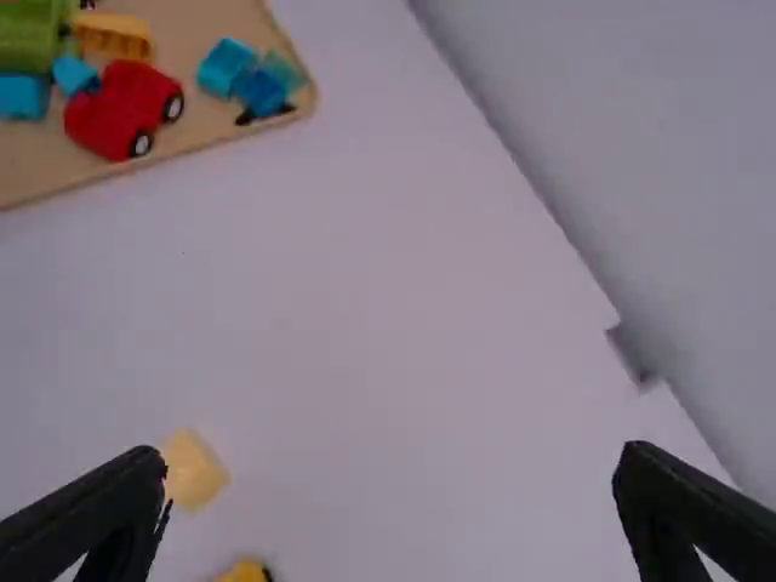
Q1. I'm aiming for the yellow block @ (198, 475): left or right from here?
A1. left

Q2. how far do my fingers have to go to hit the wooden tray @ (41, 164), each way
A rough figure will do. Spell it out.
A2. left: twenty-nine centimetres; up: zero centimetres; forward: thirty-two centimetres

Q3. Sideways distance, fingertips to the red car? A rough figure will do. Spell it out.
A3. left: twenty-three centimetres

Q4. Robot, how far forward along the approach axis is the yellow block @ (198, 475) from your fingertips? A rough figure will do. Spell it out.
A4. seventeen centimetres

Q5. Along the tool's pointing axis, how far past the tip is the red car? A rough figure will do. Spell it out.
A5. thirty-four centimetres

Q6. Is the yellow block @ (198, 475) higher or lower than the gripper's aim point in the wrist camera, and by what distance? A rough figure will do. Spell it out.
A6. down: eighteen centimetres

